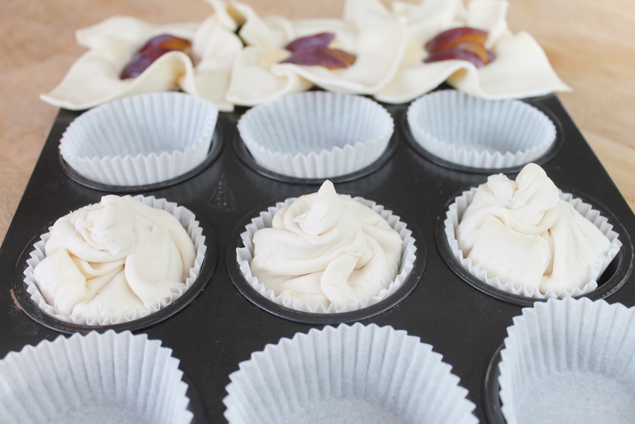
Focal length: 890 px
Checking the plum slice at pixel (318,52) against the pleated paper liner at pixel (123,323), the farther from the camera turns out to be the plum slice.
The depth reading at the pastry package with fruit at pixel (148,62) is 449 mm.
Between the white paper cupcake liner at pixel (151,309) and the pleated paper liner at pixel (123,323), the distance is 11 mm.
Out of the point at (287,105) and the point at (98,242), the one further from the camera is the point at (287,105).
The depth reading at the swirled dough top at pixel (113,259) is 324 mm.
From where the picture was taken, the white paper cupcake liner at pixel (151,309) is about 321 mm away.
